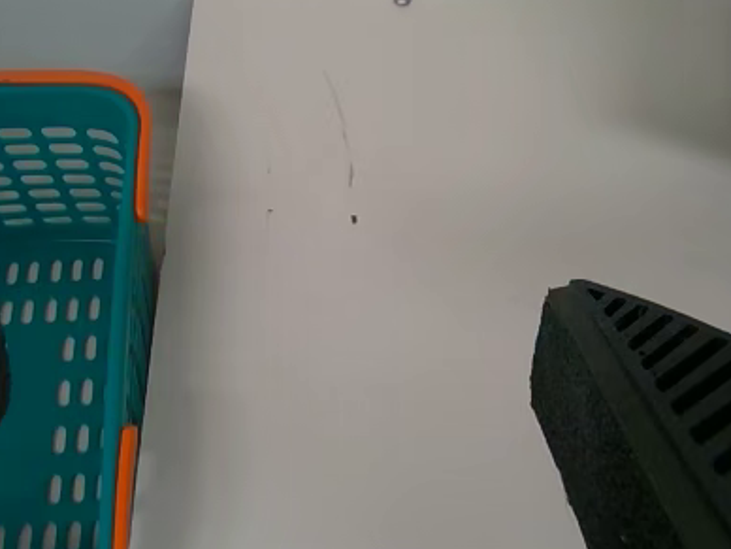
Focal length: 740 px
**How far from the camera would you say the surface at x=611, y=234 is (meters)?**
0.513

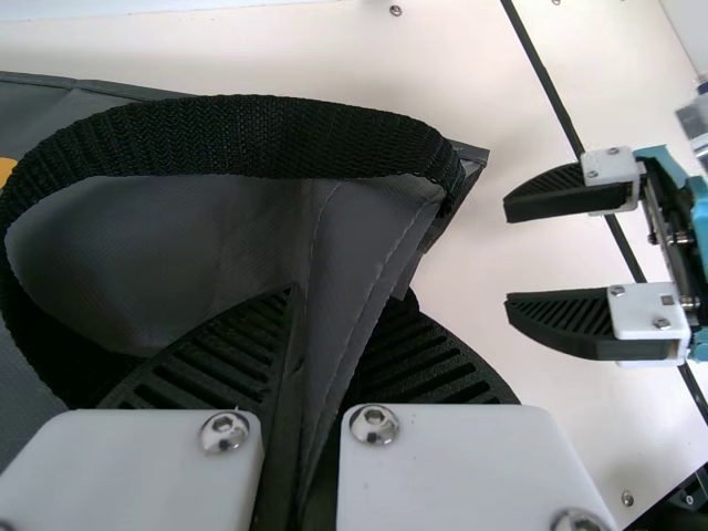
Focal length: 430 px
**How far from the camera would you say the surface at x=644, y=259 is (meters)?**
0.500

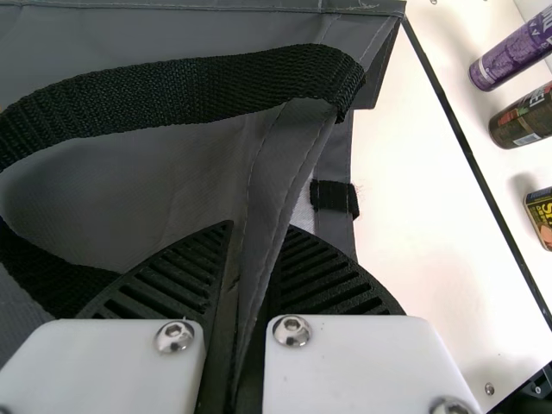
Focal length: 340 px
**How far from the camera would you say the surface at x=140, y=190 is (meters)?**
0.180

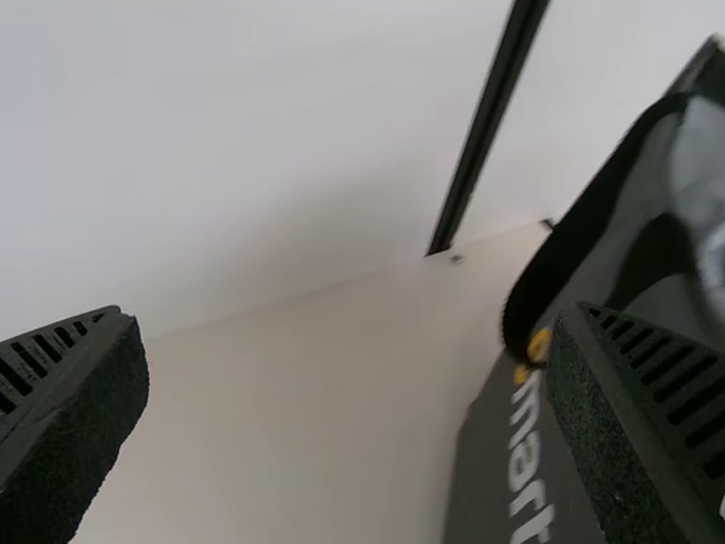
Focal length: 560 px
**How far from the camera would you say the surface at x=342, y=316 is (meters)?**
0.601

